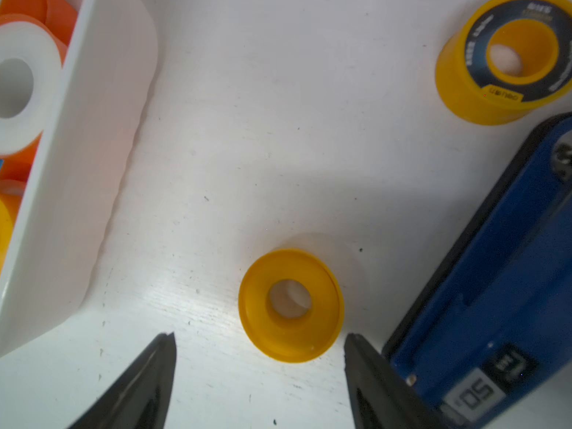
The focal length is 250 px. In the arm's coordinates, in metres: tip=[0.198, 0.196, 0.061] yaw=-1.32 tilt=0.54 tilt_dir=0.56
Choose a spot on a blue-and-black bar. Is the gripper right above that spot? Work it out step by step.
Blue-and-black bar: pixel (510, 292)
Where the gripper would land: (269, 308)
Error right in the picture ≈ 0.099 m
Error up in the picture ≈ 0.020 m
Picture right, in the arm's axes = (cos(yaw), sin(yaw)) = (cos(-1.32), sin(-1.32)) = (0.248, -0.969)
Picture up, in the arm's axes = (-sin(yaw), cos(yaw)) = (0.969, 0.248)
Move = error right × picture right + error up × picture up = 0.099 × (0.248, -0.969) + 0.020 × (0.969, 0.248) = (0.044, -0.091) m
New position = tip + move = (0.198, 0.196) + (0.044, -0.091) = (0.242, 0.105) m
Distance to move = √(0.044² + (-0.091)²) = 0.101 m
Lined up (within 0.02 m)? 0.101 ≥ 0.02, so no
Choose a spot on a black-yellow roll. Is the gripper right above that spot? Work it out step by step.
Black-yellow roll: pixel (515, 56)
Where the gripper would land: (269, 308)
Error right in the picture ≈ 0.129 m
Error up in the picture ≈ 0.127 m
Picture right, in the arm's axes = (cos(yaw), sin(yaw)) = (cos(-1.32), sin(-1.32)) = (0.248, -0.969)
Picture up, in the arm's axes = (-sin(yaw), cos(yaw)) = (0.969, 0.248)
Move = error right × picture right + error up × picture up = 0.129 × (0.248, -0.969) + 0.127 × (0.969, 0.248) = (0.155, -0.094) m
New position = tip + move = (0.198, 0.196) + (0.155, -0.094) = (0.353, 0.102) m
Distance to move = √(0.155² + (-0.094)²) = 0.181 m
Lined up (within 0.02 m)? 0.181 ≥ 0.02, so no
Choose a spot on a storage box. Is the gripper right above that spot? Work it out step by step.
Storage box: pixel (83, 179)
Where the gripper would land: (269, 308)
Error right in the picture ≈ -0.097 m
Error up in the picture ≈ 0.065 m
Picture right, in the arm's axes = (cos(yaw), sin(yaw)) = (cos(-1.32), sin(-1.32)) = (0.248, -0.969)
Picture up, in the arm's axes = (-sin(yaw), cos(yaw)) = (0.969, 0.248)
Move = error right × picture right + error up × picture up = -0.097 × (0.248, -0.969) + 0.065 × (0.969, 0.248) = (0.039, 0.110) m
New position = tip + move = (0.198, 0.196) + (0.039, 0.110) = (0.237, 0.306) m
Distance to move = √(0.039² + 0.110²) = 0.117 m
Lined up (within 0.02 m)? 0.117 ≥ 0.02, so no
